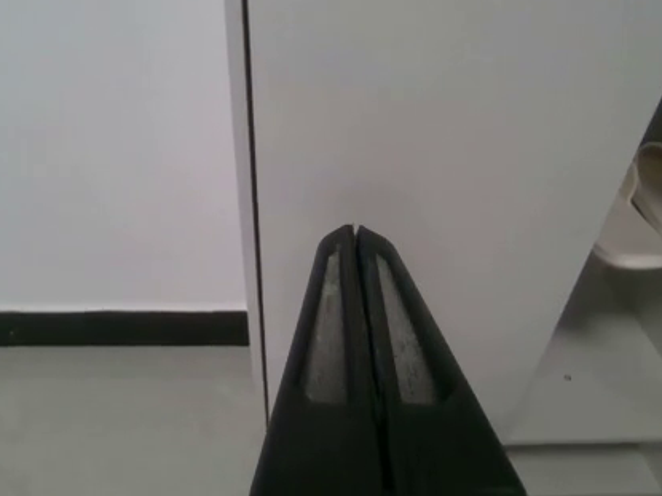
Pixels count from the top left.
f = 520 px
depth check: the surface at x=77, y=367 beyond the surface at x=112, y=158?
Yes.
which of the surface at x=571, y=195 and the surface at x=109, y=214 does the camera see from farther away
The surface at x=109, y=214.
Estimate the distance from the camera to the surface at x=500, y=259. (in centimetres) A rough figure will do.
36 cm.
